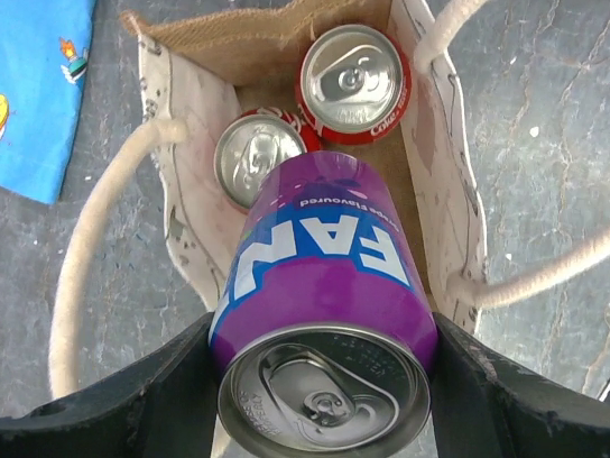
Not the length, the width: how wide is the can located at <353, 85>? [inches] Number only.
2.4
How far off is the bag located at <211, 66> from whoever took this picture? [inches] Number only.
10.0
How far does the can located at <353, 85> lie from the point of view of this shot? [inches] Number only.
9.0
